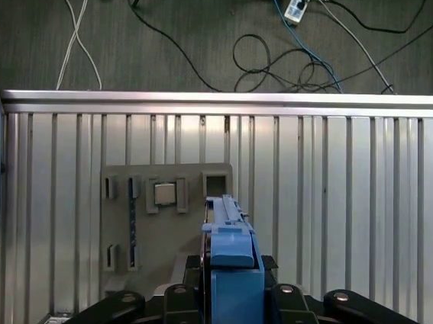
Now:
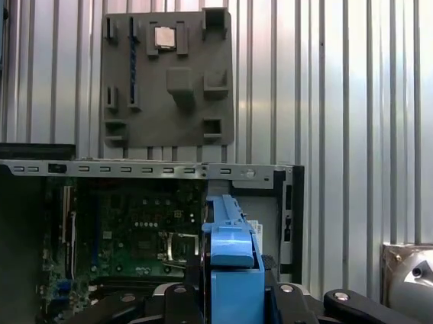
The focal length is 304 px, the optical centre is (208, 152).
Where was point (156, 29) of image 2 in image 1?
[156, 186]
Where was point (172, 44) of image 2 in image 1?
[173, 201]
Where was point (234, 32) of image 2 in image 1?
[236, 183]
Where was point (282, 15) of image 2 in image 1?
[284, 164]
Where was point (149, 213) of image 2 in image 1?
out of view
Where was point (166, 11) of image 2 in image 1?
[166, 163]
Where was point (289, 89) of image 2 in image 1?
[291, 241]
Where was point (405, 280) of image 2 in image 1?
out of view
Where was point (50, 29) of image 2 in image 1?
[48, 180]
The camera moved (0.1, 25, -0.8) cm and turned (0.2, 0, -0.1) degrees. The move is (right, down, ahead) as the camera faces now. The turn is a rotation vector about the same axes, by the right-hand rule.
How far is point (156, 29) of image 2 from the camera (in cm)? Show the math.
Match in image 1: (156, 186)
Lens distortion: small
Without the rotation = (156, 186) rotated by (-0.2, 0, 0.1) degrees = (156, 187)
Disparity in y = 187 − 29 = 158 px
Pixels from centre = 187 − 152 = 35 px
Depth = (focal length × move down − pixels from centre × move ahead) / disparity = (304 × 25 − 35 × (-0.8)) / 158 = (7600 − (-28)) / 158 = 7628 / 158 = 48.3 cm
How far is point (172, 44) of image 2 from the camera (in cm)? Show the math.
Match in image 1: (173, 201)
Lens distortion: small
Without the rotation = (173, 201) rotated by (-0.2, 0, 0.1) degrees = (173, 202)
Disparity in y = 202 − 44 = 158 px
Pixels from centre = 202 − 152 = 50 px
Depth = (focal length × move down − pixels from centre × move ahead) / disparity = (304 × 25 − 50 × (-0.8)) / 158 = (7600 − (-40)) / 158 = 7640 / 158 = 48.4 cm
